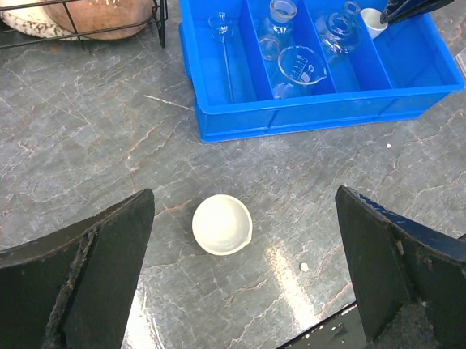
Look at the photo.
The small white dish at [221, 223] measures 6.4 cm across.
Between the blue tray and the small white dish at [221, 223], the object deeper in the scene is the blue tray.
